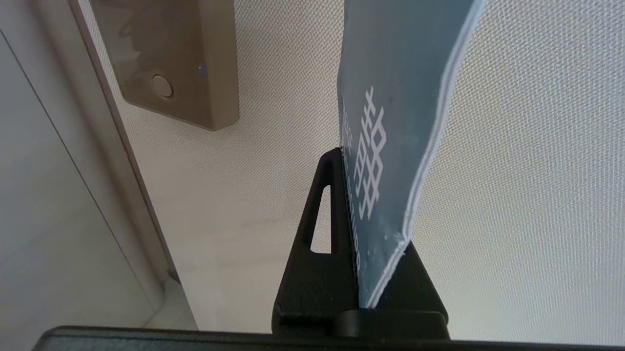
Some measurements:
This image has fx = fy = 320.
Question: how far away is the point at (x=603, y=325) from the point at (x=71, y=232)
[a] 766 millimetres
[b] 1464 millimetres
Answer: a

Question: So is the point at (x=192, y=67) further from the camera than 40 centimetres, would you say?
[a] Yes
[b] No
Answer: b

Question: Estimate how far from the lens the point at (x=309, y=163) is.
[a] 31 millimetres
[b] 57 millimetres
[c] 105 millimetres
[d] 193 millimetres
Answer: d

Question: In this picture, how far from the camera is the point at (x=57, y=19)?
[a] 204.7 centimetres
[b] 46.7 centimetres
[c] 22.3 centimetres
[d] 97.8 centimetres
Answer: b

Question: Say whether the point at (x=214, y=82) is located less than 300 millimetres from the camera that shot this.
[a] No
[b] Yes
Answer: b

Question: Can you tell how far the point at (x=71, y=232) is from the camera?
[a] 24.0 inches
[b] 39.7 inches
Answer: a

